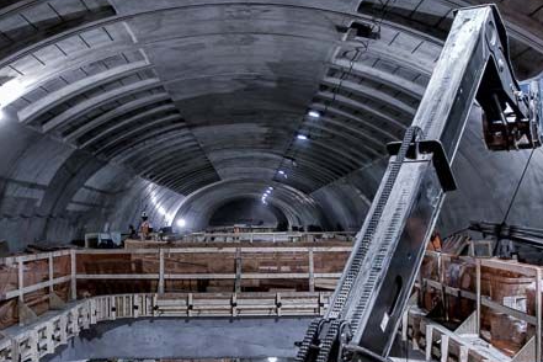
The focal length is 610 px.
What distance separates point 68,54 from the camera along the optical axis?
12.4 metres

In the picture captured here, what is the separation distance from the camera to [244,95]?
1779 cm

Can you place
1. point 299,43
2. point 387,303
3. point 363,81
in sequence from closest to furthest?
1. point 387,303
2. point 299,43
3. point 363,81

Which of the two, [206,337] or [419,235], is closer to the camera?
[419,235]

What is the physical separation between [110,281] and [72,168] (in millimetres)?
7460

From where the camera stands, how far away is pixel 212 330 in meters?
12.6

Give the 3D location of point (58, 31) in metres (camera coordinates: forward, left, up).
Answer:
(11.05, 3.79, 2.64)

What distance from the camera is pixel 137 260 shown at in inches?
498

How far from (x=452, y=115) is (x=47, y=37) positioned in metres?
8.29

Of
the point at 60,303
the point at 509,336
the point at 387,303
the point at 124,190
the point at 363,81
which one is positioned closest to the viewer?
the point at 387,303

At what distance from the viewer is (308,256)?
13.0 m

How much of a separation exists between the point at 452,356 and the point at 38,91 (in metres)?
10.4

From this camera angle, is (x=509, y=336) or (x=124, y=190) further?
(x=124, y=190)

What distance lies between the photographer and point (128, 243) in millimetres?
14905

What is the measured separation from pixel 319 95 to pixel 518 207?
598 centimetres

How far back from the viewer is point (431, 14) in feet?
36.8

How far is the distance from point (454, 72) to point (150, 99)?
41.2ft

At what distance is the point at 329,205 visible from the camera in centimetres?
3518

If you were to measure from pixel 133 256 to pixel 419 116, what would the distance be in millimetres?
9012

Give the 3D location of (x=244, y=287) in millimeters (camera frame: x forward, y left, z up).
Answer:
(13023, 587, -2292)

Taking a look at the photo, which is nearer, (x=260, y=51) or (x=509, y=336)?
(x=509, y=336)

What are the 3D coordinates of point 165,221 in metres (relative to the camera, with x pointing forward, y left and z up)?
(38.61, 6.73, -2.56)

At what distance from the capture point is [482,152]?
14.8 m
